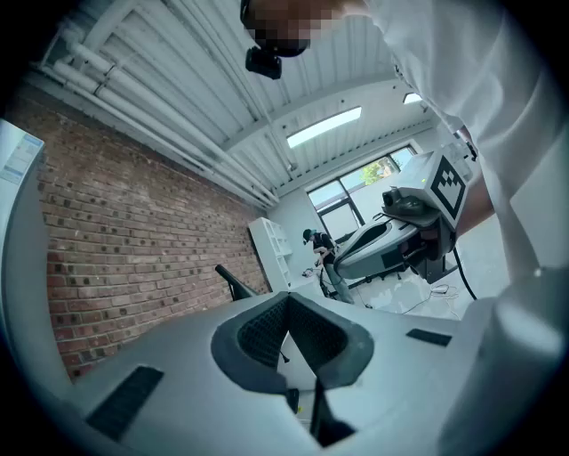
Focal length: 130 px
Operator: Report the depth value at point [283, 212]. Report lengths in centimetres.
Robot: About 333.8 cm.
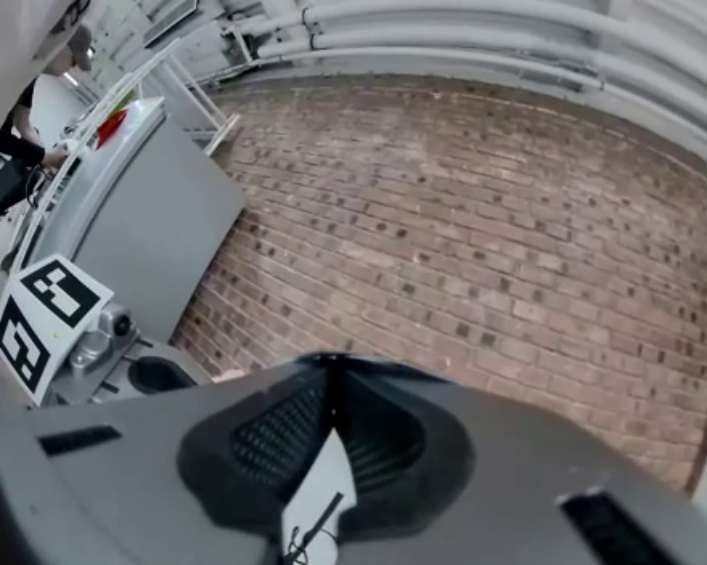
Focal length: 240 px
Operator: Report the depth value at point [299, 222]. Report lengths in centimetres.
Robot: About 96.9 cm.
